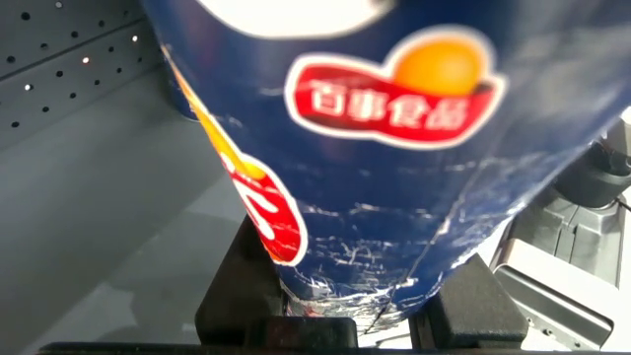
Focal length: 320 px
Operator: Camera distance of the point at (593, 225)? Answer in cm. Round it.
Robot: 43 cm.
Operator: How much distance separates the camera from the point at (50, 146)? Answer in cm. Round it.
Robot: The depth is 27 cm.
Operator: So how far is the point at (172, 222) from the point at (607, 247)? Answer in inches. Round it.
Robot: My estimate is 20 in.
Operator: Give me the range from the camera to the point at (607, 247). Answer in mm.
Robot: The point at (607, 247) sits about 412 mm away.
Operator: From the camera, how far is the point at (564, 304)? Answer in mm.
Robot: 367 mm from the camera.
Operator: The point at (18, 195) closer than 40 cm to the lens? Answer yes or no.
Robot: yes
